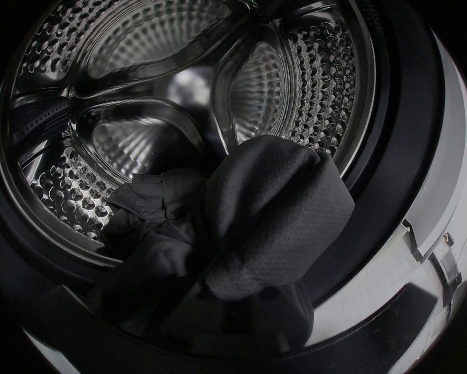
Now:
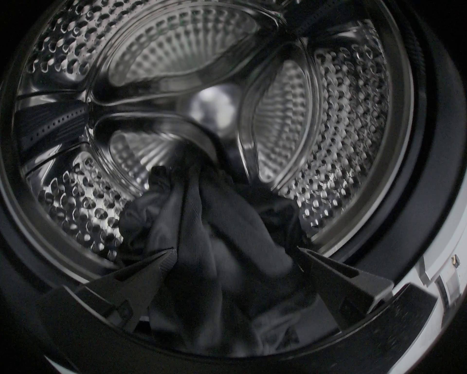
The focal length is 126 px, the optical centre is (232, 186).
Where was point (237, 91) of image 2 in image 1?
[211, 72]
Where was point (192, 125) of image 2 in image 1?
[170, 108]
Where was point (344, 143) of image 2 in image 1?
[320, 116]
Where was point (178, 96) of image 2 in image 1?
[155, 80]
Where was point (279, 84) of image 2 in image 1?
[254, 65]
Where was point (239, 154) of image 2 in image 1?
[218, 134]
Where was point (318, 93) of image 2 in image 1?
[293, 71]
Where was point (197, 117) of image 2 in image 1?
[175, 100]
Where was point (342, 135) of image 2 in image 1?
[318, 109]
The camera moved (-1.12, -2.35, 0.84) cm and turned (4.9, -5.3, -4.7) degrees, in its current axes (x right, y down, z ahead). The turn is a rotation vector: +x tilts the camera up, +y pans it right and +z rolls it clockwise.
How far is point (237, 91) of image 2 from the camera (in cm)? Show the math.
Match in image 1: (211, 72)
Lens distortion: too large to triangulate
Depth by eye ≈ 17.8 cm
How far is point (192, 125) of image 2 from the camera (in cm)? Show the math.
Match in image 1: (170, 108)
Lens distortion: too large to triangulate
Depth by eye ≈ 19.2 cm
